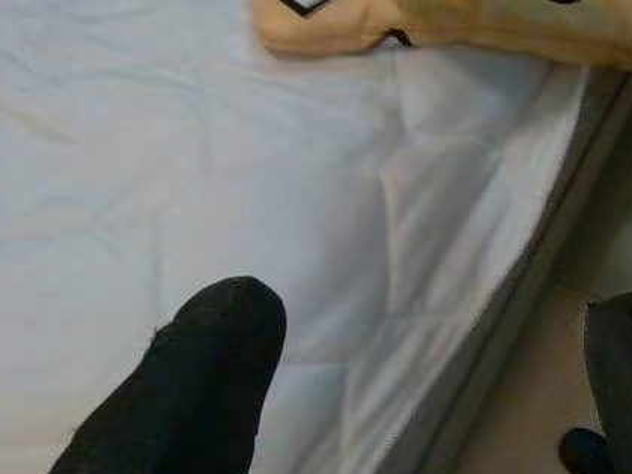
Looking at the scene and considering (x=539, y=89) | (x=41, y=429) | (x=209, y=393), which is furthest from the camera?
(x=539, y=89)

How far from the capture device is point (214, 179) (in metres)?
0.330

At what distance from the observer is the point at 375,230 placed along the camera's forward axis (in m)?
0.328

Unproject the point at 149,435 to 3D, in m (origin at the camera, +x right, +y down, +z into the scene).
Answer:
(-0.017, 0.020, 0.064)

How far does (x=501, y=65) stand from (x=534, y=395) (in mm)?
599

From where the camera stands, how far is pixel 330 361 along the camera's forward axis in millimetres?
312

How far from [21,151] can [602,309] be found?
0.342m

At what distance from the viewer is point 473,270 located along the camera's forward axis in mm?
367

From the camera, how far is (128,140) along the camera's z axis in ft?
1.149

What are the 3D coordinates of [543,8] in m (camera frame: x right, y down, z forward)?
(0.136, -0.137, 0.365)

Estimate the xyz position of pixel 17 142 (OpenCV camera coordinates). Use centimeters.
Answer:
(-16.5, -5.2, 36.4)

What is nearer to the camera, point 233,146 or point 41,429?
point 41,429

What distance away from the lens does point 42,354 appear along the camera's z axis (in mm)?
296

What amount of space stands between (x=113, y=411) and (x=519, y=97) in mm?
360

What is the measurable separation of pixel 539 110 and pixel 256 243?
0.206m

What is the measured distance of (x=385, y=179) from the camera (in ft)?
1.102

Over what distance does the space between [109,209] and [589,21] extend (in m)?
0.304

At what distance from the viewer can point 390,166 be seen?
0.339 m

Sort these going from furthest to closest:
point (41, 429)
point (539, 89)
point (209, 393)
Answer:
point (539, 89) > point (41, 429) > point (209, 393)

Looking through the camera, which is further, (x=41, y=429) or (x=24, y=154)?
(x=24, y=154)

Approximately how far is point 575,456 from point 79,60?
74.9 centimetres

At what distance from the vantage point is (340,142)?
13.30 inches

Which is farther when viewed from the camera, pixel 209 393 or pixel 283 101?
pixel 283 101
